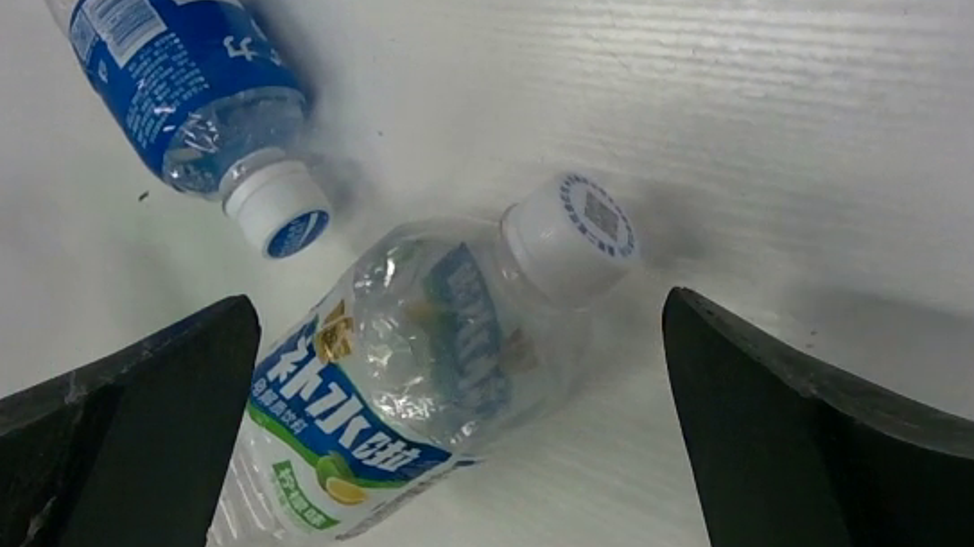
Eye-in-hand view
Q1. Would telling the robot to swing its gripper leftward in the camera frame send it toward it or away from it, with respect to the bottle at (191,79)?
[A] away from it
[B] toward it
A1. [B]

Q2. In top-left-origin pixel coordinates, would checking whether the y of the bottle at (191,79) is below the y of the white cap at (571,235) numerically return true?
[A] no
[B] yes
A2. [B]

Q3. To slide the white cap at (571,235) until it touches the bottle at (191,79), which way, right or left, must the white cap at (571,235) be pushed as seen in the image?
[A] right
[B] left
A3. [B]

